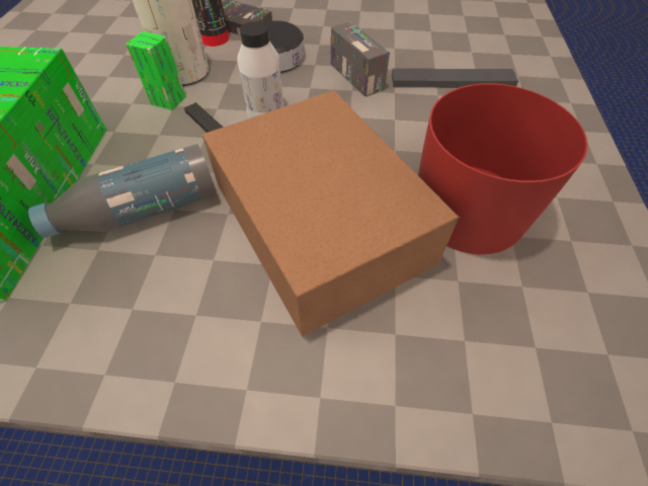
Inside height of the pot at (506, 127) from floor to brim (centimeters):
9.4
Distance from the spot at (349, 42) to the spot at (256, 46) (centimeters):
13.8
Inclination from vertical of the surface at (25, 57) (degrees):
90
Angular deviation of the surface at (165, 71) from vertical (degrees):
0
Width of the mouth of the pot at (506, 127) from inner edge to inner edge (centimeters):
12.0
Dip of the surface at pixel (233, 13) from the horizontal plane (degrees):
0
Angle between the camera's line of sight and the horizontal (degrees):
55
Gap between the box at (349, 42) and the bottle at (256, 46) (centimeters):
10.2
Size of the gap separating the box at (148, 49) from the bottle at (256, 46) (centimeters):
8.8
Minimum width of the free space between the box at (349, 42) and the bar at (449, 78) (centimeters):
1.4
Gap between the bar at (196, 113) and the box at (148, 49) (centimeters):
1.7
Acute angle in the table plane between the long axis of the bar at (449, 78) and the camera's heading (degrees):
89
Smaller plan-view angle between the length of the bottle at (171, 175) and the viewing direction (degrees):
65
